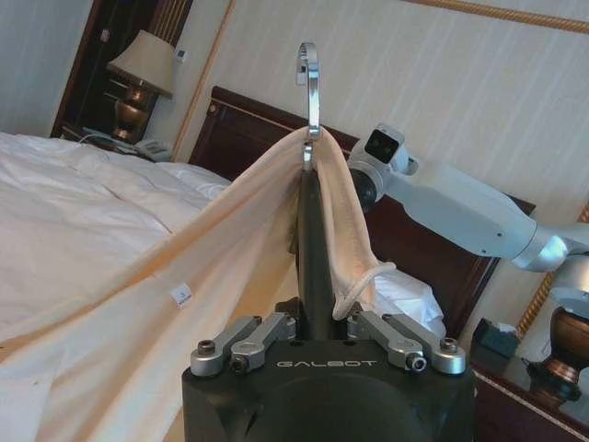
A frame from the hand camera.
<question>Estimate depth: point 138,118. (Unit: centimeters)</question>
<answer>246.1 cm</answer>
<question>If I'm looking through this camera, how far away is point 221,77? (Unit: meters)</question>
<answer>2.411 m</answer>
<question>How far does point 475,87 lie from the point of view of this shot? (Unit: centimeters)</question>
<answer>171.8 cm</answer>
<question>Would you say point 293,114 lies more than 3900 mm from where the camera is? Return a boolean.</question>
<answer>False</answer>
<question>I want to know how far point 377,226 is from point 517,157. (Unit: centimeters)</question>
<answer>70.0 cm</answer>
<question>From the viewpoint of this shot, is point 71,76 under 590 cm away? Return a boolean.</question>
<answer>True</answer>
